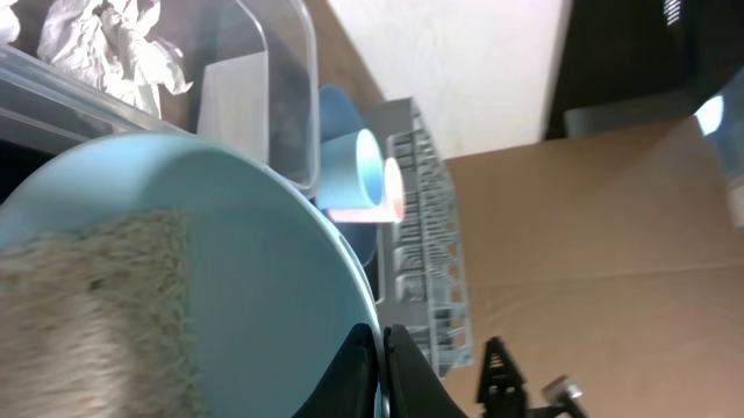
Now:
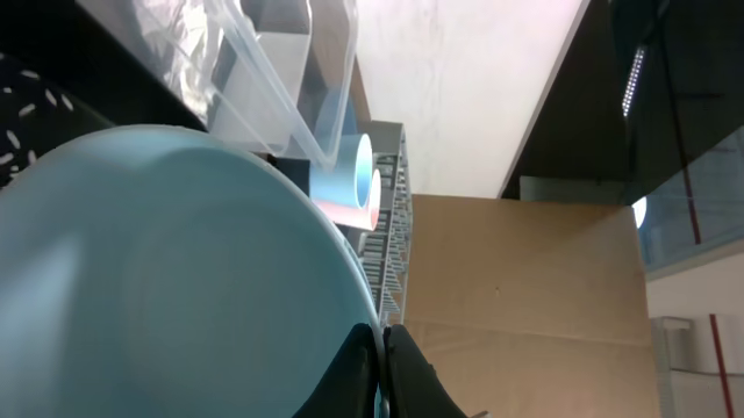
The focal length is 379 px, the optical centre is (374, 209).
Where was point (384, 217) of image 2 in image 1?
[413, 199]
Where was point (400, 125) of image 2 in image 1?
[409, 100]
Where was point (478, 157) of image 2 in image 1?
[506, 106]
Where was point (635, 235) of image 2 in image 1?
[706, 143]
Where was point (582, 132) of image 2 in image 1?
[618, 49]
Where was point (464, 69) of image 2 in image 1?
[465, 19]
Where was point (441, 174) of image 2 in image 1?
[471, 133]
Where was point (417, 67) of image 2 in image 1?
[415, 32]
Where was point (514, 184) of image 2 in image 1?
[557, 122]
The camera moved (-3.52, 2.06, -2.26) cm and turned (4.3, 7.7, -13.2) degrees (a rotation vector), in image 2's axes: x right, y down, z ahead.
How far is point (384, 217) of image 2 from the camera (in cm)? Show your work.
In image 1: (413, 199)
Lens distortion: small
Without the rotation = (413, 199) rotated by (-4.3, -7.7, 13.2) degrees = (360, 231)
Parallax in x = 360 - 384 = -24 px
Pixels from centre = 360 - 374 = -14 px
Depth = (focal length * move right - pixels from centre * move ahead) / parallax = (379 * (-3.52) - (-14) * (-2.26)) / (-24) = (-1334.08 - 31.64) / (-24) = -1365.72 / (-24) = 56.9 cm
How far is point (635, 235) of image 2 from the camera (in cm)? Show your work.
In image 1: (706, 143)
Lens distortion: small
Without the rotation = (706, 143) rotated by (-4.3, -7.7, 13.2) degrees = (627, 241)
Parallax in x = 627 - 635 = -8 px, too small to triangulate
Estimated depth ~ 114.6 cm
